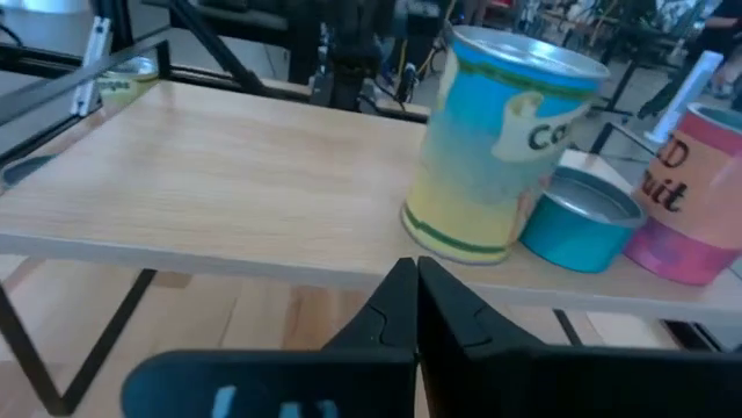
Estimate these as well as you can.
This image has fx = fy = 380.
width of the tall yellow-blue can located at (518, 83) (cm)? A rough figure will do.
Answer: 6
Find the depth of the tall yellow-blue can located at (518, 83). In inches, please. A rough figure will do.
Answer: 6
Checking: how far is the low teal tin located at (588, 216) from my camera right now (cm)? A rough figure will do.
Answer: 19
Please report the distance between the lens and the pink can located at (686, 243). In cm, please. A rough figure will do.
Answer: 21
